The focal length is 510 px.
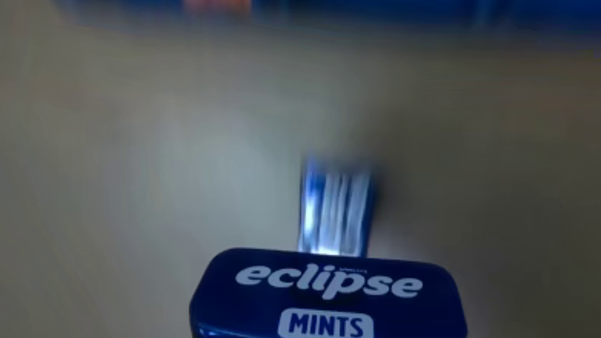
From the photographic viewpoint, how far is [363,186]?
241 mm

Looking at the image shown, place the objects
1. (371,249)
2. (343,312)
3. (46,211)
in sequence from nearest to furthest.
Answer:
(343,312), (371,249), (46,211)

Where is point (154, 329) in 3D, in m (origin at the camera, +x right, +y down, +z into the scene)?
(-0.080, 0.089, 0.277)

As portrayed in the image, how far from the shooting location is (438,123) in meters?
0.258

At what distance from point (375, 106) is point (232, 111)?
0.075 metres

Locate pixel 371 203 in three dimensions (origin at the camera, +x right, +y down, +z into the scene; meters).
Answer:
(0.035, 0.017, 0.245)

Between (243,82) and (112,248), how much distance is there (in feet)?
0.378

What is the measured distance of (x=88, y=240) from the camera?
0.282 m

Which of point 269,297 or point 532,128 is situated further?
point 532,128

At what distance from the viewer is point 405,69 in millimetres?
260

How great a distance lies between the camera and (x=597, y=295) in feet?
0.818

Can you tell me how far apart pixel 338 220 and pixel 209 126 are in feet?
0.287

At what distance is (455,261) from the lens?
0.258m

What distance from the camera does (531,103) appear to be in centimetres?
25.3

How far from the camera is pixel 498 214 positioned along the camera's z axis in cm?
25.5

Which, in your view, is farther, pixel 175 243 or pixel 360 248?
pixel 175 243

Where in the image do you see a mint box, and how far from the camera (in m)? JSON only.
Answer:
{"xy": [329, 317], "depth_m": 0.069}

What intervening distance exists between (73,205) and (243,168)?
0.318 ft
